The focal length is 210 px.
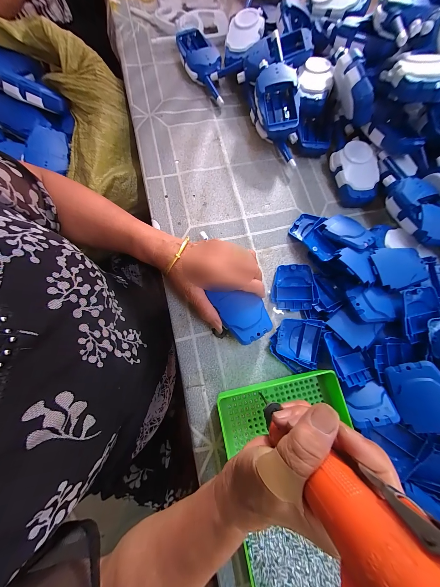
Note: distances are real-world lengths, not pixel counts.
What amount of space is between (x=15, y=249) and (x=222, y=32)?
54.1 cm

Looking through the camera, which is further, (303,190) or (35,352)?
(303,190)

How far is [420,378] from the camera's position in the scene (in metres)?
0.221

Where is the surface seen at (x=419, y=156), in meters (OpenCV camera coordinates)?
(0.285, -0.195, 0.295)

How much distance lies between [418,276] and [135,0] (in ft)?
2.393

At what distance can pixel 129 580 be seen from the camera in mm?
179

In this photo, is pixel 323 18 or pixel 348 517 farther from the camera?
pixel 323 18

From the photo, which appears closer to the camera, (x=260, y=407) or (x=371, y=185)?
(x=260, y=407)

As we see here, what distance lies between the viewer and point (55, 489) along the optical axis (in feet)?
0.481

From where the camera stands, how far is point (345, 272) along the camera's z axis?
0.281 m

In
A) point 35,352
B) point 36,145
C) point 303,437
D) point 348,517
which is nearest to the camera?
point 348,517

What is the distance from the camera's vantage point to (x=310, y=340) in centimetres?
27.7

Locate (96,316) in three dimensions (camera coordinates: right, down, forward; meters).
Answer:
(-0.129, 0.024, 0.215)

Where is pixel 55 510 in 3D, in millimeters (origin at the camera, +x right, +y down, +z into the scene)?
(-121, 159, 151)

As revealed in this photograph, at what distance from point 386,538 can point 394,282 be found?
25.2cm

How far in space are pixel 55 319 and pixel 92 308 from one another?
0.125ft

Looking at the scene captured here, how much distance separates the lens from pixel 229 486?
0.160m

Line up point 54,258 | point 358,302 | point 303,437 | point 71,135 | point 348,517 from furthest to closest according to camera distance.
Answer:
point 71,135 > point 358,302 > point 54,258 > point 303,437 > point 348,517

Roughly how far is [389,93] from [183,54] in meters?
0.347

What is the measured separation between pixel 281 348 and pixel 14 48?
69.2 cm

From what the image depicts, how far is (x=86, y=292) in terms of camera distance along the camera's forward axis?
0.209m

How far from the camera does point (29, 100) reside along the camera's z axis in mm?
355

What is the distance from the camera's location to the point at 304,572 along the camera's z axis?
20.1 cm
